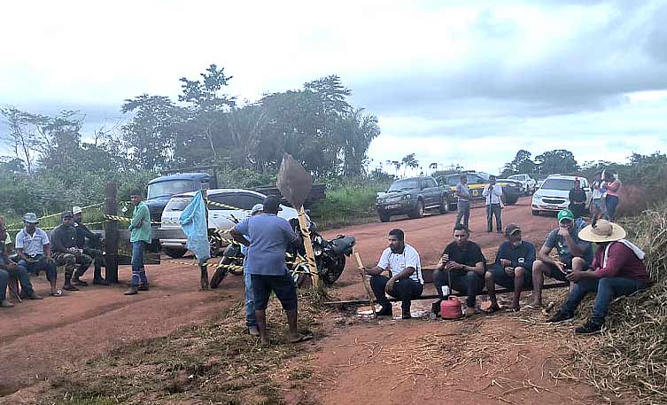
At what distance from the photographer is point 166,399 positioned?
563 centimetres

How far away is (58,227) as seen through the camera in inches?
455

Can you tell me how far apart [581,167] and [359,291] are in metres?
43.8

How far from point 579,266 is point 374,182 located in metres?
26.7

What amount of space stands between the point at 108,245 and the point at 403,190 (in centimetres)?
1275

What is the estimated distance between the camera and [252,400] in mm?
5496

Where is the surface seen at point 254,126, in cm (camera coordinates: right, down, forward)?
(-432, -415, 3526)

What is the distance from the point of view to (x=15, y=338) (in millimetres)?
7700

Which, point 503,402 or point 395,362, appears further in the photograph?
point 395,362

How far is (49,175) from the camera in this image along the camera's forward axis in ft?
75.4

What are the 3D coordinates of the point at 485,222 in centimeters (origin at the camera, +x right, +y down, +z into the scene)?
(446, 61, 1927)

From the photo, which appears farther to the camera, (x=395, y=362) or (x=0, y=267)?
(x=0, y=267)

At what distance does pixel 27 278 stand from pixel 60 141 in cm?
2138

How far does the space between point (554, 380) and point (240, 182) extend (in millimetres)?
20660

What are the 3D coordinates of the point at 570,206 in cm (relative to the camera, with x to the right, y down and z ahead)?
(584, 12, 1640)

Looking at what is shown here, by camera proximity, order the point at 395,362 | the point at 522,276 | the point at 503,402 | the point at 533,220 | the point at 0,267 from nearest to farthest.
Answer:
the point at 503,402 < the point at 395,362 < the point at 522,276 < the point at 0,267 < the point at 533,220

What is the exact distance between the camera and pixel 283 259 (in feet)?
23.9

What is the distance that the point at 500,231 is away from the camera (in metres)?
16.8

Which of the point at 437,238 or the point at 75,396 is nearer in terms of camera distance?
the point at 75,396

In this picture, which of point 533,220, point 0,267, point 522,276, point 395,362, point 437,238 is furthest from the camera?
point 533,220

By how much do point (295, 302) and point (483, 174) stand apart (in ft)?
77.2

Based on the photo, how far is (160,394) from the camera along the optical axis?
5757 mm

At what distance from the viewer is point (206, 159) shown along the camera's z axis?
109 feet
